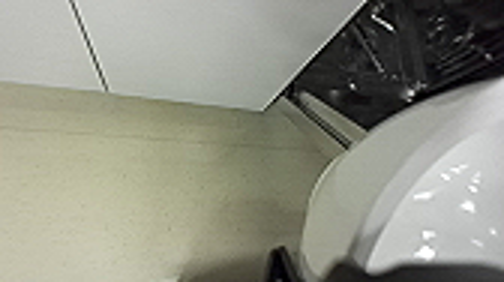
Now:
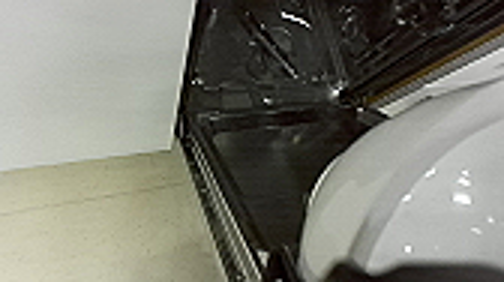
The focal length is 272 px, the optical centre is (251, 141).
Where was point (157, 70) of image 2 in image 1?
[323, 17]
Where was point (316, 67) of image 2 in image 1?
[397, 68]
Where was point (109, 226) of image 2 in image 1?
[197, 168]
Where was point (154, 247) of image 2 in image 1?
[231, 195]
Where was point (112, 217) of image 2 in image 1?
[200, 161]
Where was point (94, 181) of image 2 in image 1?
[190, 127]
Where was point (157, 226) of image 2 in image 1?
[235, 178]
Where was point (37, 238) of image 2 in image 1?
[139, 163]
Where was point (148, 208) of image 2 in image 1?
[230, 160]
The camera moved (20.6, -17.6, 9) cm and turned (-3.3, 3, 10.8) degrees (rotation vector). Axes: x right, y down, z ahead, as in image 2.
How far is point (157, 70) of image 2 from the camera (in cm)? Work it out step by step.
Same point in image 1: (323, 17)
Lens distortion: small
Without the rotation = (323, 17) rotated by (3.3, -3, -10.8) degrees = (284, -11)
Shift in x = 284 - 157 = 127 px
Pixels from centre = 284 - 251 = 33 px
Depth = (focal length * move right - pixels from centre * move ahead) / shift = (272 * 20.6 - 33 * 9) / 127 = (5603.2 - 297) / 127 = 5306.2 / 127 = 41.8 cm
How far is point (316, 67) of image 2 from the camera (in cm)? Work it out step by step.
Same point in image 1: (397, 68)
Lens distortion: small
Without the rotation = (397, 68) rotated by (3.3, -3, -10.8) degrees = (364, 28)
Shift in x = 364 - 316 = 48 px
Pixels from centre = 364 - 251 = 113 px
Depth = (focal length * move right - pixels from centre * move ahead) / shift = (272 * 20.6 - 113 * 9) / 48 = (5603.2 - 1017) / 48 = 4586.2 / 48 = 95.5 cm
